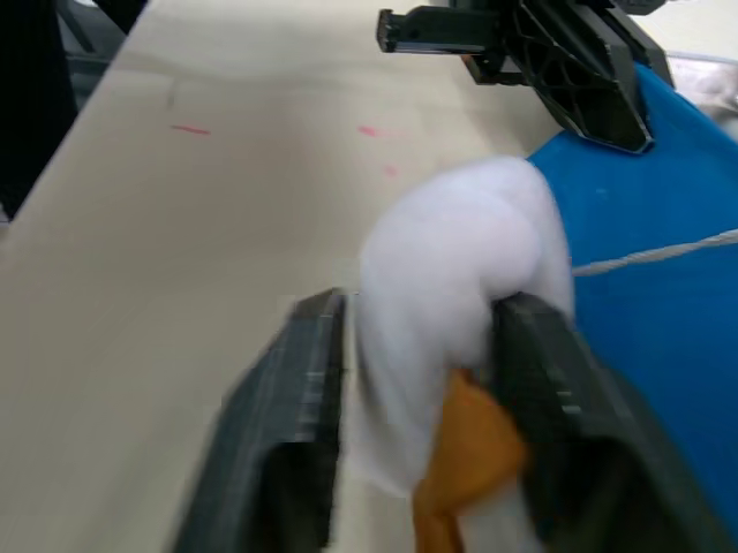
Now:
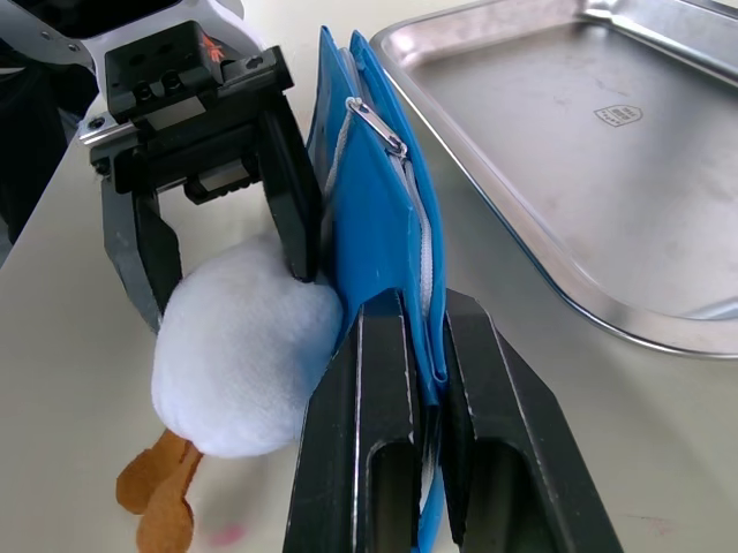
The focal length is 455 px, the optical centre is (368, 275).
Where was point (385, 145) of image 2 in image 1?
moved
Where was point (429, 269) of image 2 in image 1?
moved
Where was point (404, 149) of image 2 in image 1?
moved
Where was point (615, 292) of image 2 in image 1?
out of view
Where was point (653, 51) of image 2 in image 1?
out of view
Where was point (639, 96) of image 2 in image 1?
out of view
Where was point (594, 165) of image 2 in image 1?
out of view
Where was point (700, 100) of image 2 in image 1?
out of view
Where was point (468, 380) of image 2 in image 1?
on the gripper
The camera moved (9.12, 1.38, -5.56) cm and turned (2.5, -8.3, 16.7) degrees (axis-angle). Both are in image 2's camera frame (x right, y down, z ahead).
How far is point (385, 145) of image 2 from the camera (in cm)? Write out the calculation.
Same point in image 1: it moved, so can't triangulate
Depth by eye: about 10.5 cm
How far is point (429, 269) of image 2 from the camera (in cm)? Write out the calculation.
Same point in image 1: it moved, so can't triangulate
Depth by eye: about 7.9 cm
